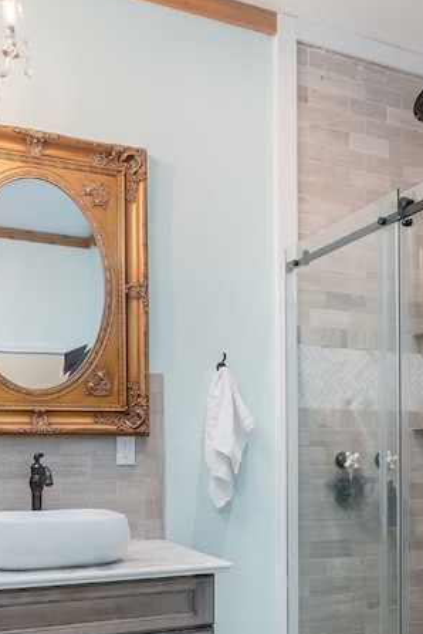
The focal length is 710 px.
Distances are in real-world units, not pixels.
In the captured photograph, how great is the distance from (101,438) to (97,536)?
58cm

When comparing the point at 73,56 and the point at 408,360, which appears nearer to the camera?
the point at 408,360

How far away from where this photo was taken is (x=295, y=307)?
2815mm

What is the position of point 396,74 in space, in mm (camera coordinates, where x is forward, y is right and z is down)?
(3287, 799, -1008)

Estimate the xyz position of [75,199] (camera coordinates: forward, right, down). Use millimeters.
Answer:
(2524, -459, -378)

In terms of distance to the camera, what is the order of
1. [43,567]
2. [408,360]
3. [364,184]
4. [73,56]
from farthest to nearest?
1. [364,184]
2. [73,56]
3. [408,360]
4. [43,567]

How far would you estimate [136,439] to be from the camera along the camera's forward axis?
250 cm

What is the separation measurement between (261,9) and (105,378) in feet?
5.19

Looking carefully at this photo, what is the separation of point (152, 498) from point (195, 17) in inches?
70.6

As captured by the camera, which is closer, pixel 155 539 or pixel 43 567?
pixel 43 567

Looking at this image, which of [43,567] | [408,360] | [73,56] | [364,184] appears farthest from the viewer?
[364,184]

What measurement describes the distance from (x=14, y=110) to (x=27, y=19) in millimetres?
329

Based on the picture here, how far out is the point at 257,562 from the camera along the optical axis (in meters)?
2.63

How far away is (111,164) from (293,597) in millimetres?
1738

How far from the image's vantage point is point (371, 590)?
2.27 meters

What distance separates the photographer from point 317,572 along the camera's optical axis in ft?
8.32

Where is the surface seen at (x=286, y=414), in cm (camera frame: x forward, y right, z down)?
(277, 29, 39)

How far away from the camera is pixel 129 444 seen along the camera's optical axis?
248 cm

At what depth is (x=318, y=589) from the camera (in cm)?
252

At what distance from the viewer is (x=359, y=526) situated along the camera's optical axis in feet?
7.72

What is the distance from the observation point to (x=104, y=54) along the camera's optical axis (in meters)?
2.71

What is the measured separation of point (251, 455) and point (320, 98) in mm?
1481

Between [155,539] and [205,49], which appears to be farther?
[205,49]
